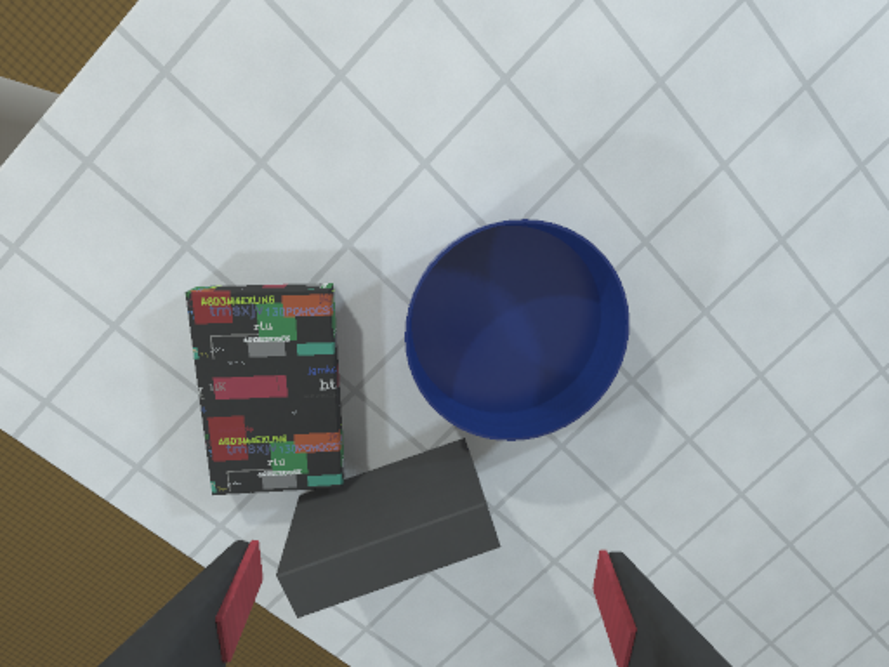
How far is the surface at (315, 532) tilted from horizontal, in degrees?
90
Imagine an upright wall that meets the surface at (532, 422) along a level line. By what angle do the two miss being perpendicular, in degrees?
84
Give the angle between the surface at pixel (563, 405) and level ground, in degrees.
83
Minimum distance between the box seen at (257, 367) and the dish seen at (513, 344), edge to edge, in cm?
3.0
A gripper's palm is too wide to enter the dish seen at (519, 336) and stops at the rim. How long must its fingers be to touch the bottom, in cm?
2.1
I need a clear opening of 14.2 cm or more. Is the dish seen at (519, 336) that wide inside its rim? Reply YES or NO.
NO
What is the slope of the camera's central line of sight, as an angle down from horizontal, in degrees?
74
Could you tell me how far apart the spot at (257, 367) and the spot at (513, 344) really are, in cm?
10.7
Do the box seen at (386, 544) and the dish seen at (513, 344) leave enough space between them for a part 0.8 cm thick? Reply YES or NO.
YES
